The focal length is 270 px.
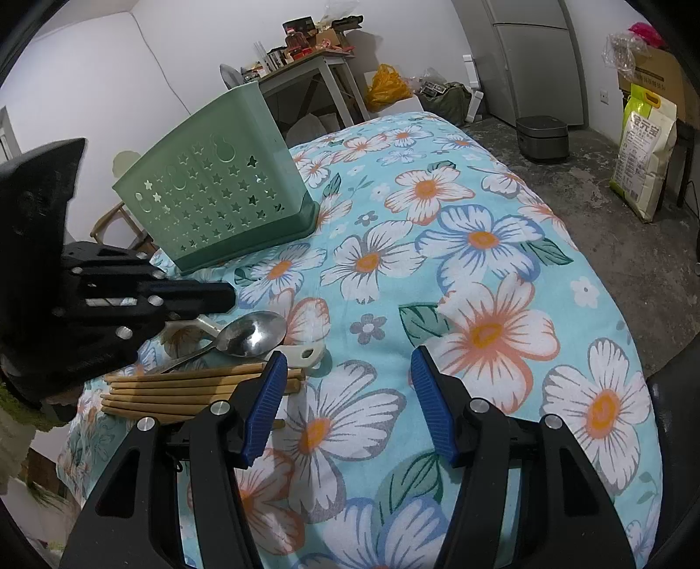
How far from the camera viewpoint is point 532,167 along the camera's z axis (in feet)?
3.247

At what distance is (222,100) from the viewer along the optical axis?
5.71 inches

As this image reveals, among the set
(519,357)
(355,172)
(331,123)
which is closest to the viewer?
(519,357)

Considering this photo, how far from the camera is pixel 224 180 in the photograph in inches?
7.82

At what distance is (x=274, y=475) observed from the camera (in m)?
0.098

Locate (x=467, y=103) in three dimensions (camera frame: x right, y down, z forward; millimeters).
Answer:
(896, -1380, 1486)

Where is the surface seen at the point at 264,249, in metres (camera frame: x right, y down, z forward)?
(-0.075, -0.038, 0.238)

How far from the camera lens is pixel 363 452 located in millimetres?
94

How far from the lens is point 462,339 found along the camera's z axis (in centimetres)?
11.1

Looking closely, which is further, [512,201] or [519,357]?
[512,201]

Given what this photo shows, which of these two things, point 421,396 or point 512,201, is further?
point 512,201

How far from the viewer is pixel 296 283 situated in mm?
182

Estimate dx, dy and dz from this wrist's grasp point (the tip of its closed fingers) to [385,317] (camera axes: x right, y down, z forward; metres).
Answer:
(0.019, -0.023, 0.006)

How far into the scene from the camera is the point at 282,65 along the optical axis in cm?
100.9

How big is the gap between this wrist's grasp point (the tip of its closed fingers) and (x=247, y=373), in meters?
0.060

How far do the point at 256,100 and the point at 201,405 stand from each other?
221mm

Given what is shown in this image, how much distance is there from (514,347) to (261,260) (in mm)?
197

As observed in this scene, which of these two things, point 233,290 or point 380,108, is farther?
point 380,108

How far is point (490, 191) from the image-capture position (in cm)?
16.4

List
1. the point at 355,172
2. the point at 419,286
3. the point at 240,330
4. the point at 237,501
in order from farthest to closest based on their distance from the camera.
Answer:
1. the point at 355,172
2. the point at 240,330
3. the point at 419,286
4. the point at 237,501

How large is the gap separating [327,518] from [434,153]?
0.934 ft

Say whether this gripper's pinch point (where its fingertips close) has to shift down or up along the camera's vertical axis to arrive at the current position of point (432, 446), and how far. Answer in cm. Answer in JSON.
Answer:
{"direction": "down", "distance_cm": 2.2}

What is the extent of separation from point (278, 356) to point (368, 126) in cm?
36.9

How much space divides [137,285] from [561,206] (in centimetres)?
120.4

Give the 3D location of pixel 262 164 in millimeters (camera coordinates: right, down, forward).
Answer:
(-66, -99, 189)

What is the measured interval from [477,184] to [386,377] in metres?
0.154

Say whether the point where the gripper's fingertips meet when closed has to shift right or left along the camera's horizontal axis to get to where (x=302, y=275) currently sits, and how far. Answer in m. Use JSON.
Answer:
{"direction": "left", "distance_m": 0.031}
